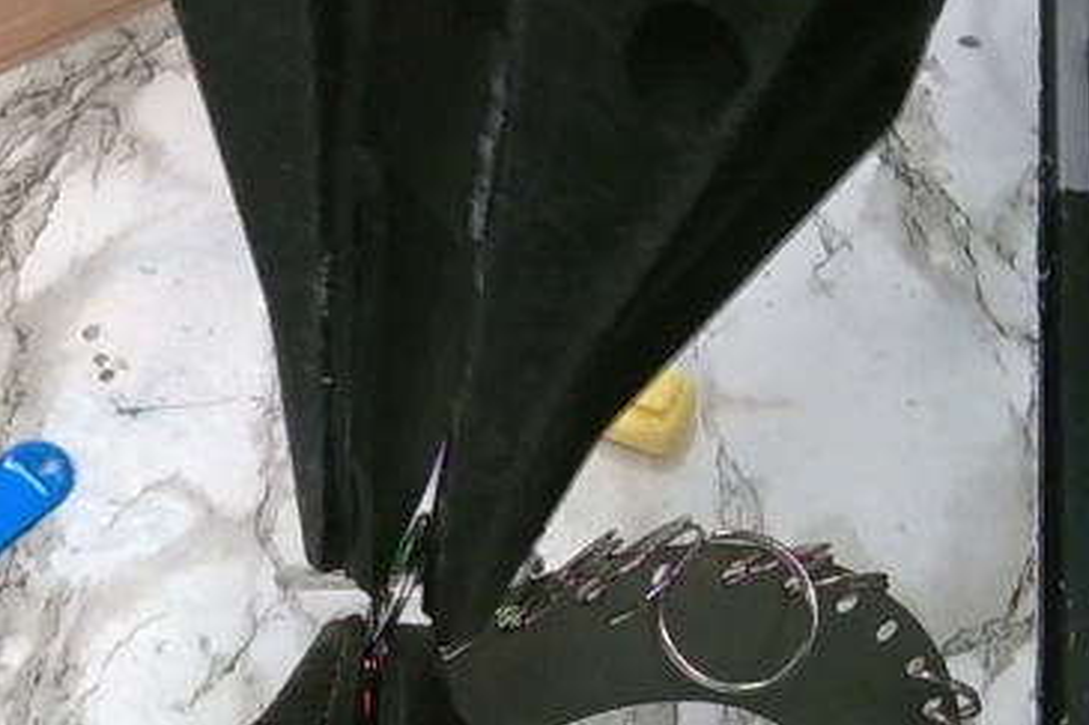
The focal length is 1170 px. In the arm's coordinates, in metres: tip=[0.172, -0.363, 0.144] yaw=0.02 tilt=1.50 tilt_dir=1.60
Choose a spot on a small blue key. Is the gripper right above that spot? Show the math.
Small blue key: pixel (22, 487)
Where the gripper would land: (380, 651)
Offset right in the image ~ -0.116 m
Offset up in the image ~ 0.118 m
Image right, in the arm's axes = (cos(yaw), sin(yaw)) = (cos(0.02), sin(0.02)) = (1.000, 0.020)
Image up, in the arm's axes = (-sin(yaw), cos(yaw)) = (-0.020, 1.000)
Move = offset right * image right + offset up * image up = -0.116 * (1.000, 0.020) + 0.118 * (-0.020, 1.000) = (-0.118, 0.116) m
Target = tip + move = (0.172, -0.363) + (-0.118, 0.116) = (0.054, -0.247) m
Length of the move = sqrt((-0.118)**2 + 0.116**2) = 0.165 m
Lined up (within 0.02 m)? 0.165 >= 0.02, so no
